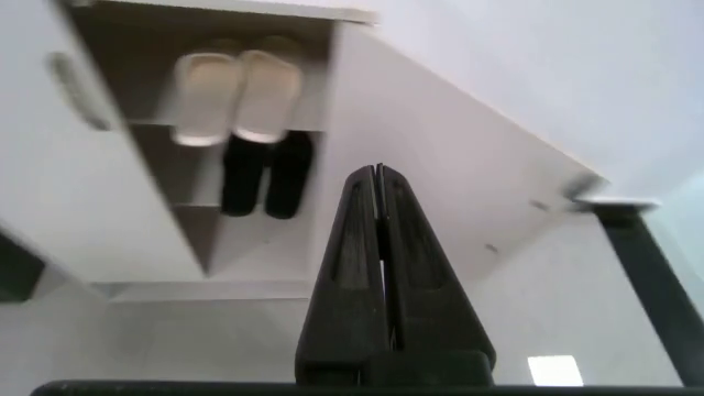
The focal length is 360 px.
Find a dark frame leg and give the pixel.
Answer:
(644, 264)

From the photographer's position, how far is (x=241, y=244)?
864 mm

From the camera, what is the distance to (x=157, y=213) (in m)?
0.63

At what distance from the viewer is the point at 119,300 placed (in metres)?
0.92

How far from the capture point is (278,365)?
0.85 metres

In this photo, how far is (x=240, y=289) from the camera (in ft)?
3.09

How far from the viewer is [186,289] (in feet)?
3.07

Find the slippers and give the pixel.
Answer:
[264,97]
